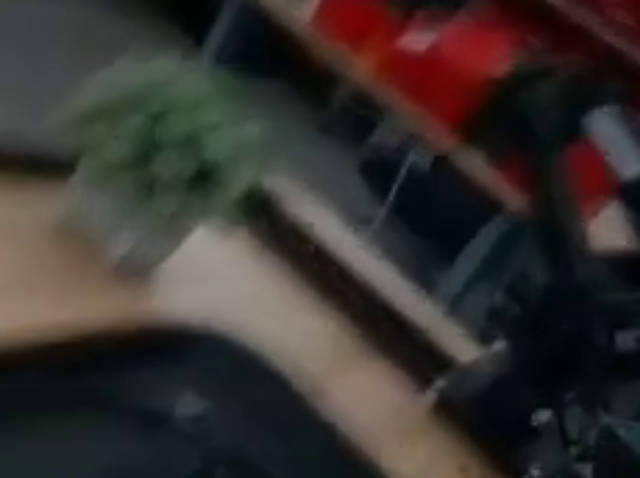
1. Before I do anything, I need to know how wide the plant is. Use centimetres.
13.5 centimetres.
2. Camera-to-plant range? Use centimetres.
60.4 centimetres.
